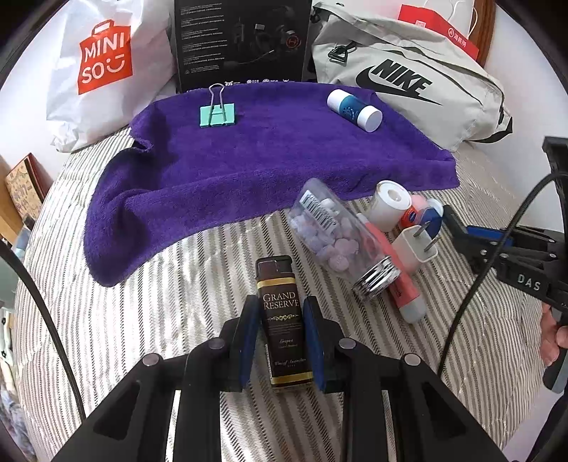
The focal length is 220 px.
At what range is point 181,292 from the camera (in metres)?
0.126

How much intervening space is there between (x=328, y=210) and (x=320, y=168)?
0.037 m

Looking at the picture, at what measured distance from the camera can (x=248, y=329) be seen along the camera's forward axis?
87 mm

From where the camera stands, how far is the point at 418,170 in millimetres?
164

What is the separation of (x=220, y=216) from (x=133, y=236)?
0.207ft

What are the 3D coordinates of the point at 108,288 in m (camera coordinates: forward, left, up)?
(0.120, 0.125, -0.031)

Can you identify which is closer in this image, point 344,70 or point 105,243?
point 105,243

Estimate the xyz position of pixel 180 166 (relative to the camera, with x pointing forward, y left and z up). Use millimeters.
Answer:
(181, 95, 76)

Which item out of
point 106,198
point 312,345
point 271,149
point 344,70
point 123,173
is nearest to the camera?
point 312,345

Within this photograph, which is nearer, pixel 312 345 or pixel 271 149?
pixel 312 345

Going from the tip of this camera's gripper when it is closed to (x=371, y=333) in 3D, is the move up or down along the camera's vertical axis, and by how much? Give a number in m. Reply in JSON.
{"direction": "down", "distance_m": 0.020}

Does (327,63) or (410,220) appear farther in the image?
(327,63)

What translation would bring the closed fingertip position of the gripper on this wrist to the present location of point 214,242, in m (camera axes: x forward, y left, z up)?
(0.016, 0.046, 0.037)

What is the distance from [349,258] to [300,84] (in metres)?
0.274

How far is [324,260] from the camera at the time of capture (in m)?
0.136

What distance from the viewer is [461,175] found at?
23.6 centimetres

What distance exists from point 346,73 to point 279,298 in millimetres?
369

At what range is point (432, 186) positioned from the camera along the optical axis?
192mm

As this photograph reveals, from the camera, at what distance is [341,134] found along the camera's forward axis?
22.9 cm

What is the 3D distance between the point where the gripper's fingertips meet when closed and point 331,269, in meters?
0.038

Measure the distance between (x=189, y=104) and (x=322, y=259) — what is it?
10.16 inches

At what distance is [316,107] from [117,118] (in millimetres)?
296

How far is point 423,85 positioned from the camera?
212mm

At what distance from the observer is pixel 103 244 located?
10.0cm

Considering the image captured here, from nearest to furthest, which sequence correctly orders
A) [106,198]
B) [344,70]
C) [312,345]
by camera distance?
[312,345] → [106,198] → [344,70]

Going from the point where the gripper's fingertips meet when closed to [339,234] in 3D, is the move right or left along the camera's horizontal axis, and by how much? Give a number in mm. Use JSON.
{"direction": "right", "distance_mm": 33}

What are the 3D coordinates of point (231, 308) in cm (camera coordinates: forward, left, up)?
(12.4, 2.9, -3.7)
